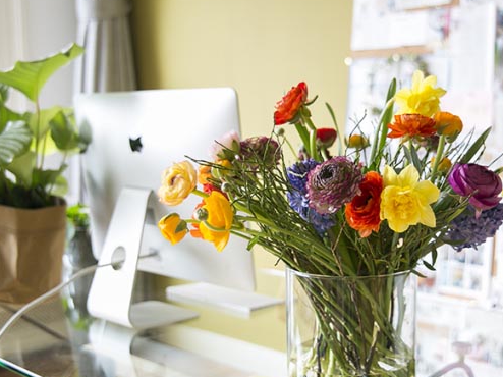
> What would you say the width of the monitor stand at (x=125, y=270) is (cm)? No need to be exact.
About 20 centimetres.
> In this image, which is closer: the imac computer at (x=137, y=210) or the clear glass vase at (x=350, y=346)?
The clear glass vase.
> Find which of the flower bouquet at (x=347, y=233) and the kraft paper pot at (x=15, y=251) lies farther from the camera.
The kraft paper pot.
